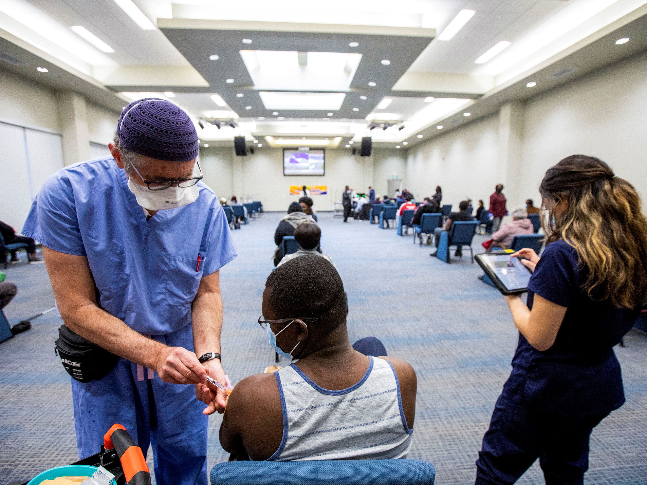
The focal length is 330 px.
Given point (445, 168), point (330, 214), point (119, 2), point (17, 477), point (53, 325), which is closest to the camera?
point (17, 477)

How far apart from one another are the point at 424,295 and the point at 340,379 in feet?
12.5

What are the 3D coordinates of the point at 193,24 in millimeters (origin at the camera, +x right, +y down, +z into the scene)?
(-1998, -3378, 5219)

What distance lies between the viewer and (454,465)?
1.68 meters

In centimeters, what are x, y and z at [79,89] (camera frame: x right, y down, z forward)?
(-625, -394, 883)

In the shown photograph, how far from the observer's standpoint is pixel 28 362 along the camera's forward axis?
2861 millimetres

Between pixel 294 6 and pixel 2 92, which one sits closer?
pixel 294 6

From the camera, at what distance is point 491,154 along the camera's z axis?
1074 centimetres

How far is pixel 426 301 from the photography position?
414cm

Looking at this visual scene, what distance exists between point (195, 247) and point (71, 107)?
1076 centimetres

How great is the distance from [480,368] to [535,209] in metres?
6.92

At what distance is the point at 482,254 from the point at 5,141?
9998 millimetres

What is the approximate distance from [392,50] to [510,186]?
19.6 feet

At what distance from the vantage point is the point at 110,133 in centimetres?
1124

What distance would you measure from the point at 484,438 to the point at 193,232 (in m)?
1.29

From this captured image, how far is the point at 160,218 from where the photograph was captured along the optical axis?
986mm

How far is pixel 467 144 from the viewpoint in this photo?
12500mm

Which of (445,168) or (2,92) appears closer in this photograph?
(2,92)

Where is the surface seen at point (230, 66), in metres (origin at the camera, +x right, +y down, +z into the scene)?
(-1.90, -3.64, 6.96)

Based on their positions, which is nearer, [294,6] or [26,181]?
[294,6]

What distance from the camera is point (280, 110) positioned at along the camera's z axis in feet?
36.1

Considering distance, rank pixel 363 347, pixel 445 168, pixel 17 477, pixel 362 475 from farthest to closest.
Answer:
pixel 445 168
pixel 17 477
pixel 363 347
pixel 362 475

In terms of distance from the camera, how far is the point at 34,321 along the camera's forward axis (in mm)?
3718
